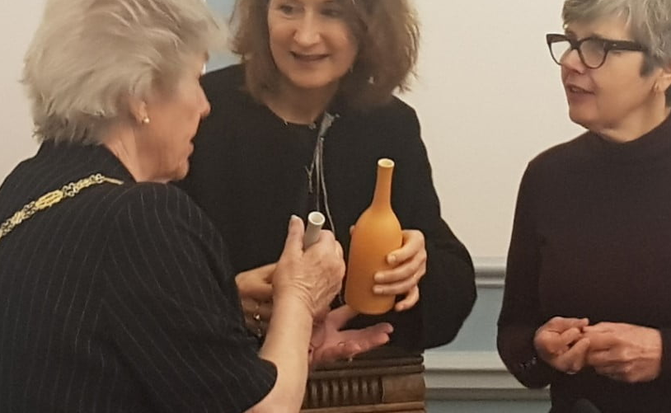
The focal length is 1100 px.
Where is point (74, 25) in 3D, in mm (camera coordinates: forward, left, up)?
(1158, 272, 189)

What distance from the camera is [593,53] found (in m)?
1.55

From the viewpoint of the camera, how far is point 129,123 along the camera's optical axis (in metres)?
1.17

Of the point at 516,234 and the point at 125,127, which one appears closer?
the point at 125,127

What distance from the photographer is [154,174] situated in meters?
1.21

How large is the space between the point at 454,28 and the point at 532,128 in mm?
209

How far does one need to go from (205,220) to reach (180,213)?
32 millimetres

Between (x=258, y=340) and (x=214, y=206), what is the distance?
21cm

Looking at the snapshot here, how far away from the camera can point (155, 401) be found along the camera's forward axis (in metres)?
1.07

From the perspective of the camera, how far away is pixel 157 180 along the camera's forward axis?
1.24 metres

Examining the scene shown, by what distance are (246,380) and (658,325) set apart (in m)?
0.67

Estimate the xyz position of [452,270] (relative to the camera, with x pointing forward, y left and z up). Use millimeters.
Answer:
(1658, -177, -97)

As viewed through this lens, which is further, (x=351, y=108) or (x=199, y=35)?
(x=351, y=108)

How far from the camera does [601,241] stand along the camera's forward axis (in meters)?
1.51

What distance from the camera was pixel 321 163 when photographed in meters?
1.56

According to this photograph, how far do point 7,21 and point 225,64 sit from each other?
31 centimetres

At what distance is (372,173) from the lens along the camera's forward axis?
1572 mm

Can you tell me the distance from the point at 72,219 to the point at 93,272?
0.06 metres

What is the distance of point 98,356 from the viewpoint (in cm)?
106

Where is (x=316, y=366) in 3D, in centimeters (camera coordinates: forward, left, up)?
(156, 3, -23)
